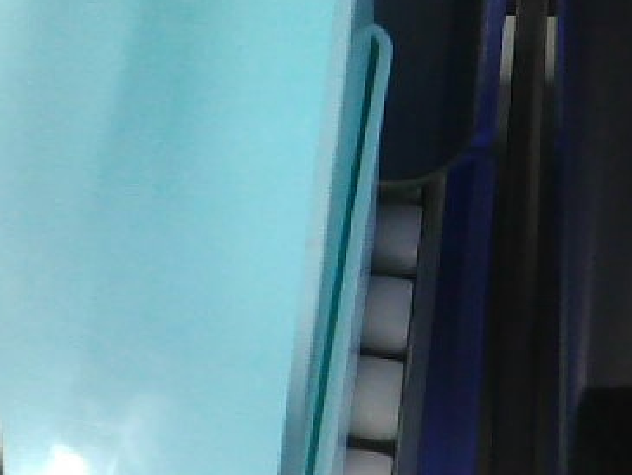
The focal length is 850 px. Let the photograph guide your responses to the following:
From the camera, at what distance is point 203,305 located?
0.878 feet

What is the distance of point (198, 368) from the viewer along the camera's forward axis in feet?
0.869

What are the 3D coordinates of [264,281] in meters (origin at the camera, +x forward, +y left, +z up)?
(0.267, 0.016, -0.014)

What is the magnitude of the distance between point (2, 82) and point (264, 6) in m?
0.093

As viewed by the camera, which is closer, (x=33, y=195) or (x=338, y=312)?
(x=338, y=312)

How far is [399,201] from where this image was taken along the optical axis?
1.132ft

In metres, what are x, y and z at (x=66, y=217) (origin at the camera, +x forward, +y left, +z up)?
(0.277, 0.081, 0.006)

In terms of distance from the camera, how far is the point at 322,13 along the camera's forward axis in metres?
0.286

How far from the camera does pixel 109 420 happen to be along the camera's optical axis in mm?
267

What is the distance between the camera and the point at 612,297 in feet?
1.024

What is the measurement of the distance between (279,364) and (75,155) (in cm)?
9.7

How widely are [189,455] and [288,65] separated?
0.127 m

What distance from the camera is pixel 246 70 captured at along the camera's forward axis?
280 mm

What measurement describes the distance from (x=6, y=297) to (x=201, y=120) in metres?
0.085

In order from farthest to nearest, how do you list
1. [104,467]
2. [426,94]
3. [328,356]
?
1. [426,94]
2. [104,467]
3. [328,356]

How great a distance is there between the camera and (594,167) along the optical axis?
0.342m

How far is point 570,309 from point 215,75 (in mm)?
151

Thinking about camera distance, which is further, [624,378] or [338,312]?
[624,378]

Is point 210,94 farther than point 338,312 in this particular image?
Yes

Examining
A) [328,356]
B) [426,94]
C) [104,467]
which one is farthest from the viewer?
[426,94]

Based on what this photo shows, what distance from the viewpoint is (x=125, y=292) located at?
0.270 meters

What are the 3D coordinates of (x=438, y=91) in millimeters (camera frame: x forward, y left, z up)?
(372, -53, 63)

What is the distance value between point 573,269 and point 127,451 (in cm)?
17.2
